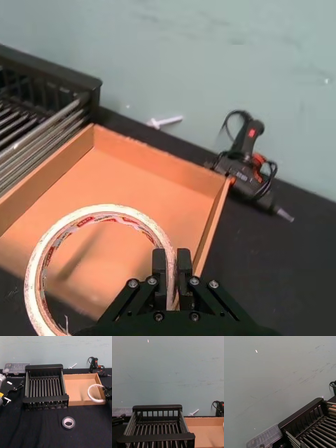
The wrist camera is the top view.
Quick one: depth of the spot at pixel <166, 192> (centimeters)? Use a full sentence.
From the viewpoint of this photo, the spot at pixel <166, 192> is 36.1 centimeters away.
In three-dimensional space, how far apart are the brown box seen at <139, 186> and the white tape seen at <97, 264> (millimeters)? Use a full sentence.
Going straight from the brown box seen at <139, 186> to the white tape seen at <97, 264> covers 119 millimeters.
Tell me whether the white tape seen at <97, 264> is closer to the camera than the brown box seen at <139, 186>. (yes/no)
Yes
